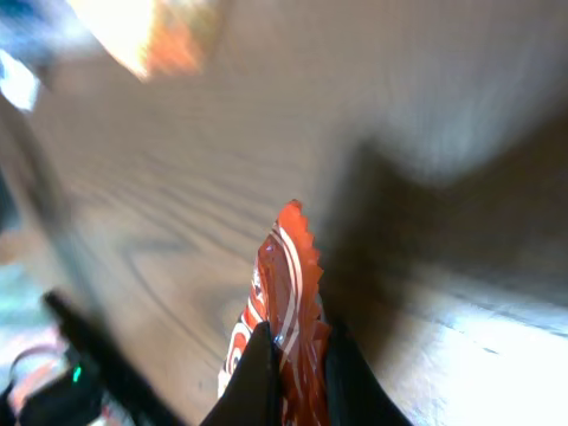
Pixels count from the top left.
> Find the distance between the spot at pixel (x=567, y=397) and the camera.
I'd estimate 8.1 cm.
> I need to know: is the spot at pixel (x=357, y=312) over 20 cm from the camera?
No.
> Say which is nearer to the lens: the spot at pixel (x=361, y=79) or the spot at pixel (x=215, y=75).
Going with the spot at pixel (x=361, y=79).
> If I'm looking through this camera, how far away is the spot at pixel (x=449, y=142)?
7.8 cm from the camera.
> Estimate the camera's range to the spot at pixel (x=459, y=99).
About 7.3 cm from the camera.
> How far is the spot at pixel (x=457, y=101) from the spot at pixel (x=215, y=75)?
Looks like 7.8 cm.
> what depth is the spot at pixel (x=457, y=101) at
About 7.4 cm.
